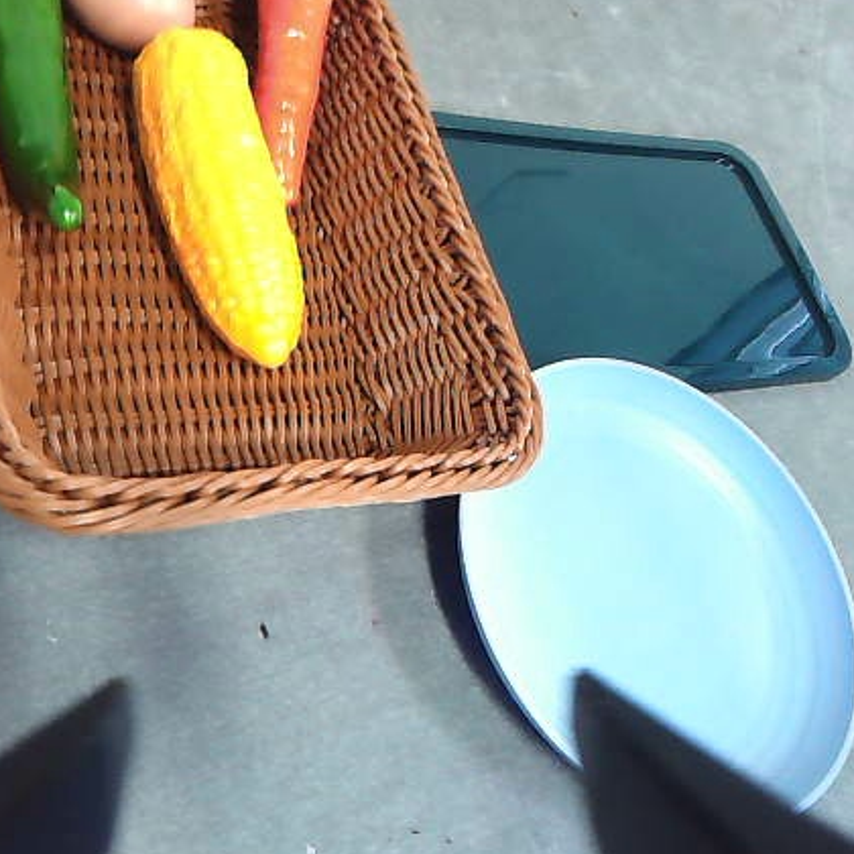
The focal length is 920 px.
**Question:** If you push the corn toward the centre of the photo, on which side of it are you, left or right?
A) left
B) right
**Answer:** A)

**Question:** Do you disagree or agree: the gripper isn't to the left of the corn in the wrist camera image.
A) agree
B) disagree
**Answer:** A)

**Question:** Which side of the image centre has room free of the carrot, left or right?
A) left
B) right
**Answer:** B)

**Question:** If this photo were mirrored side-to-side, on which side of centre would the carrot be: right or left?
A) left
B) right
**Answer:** B)

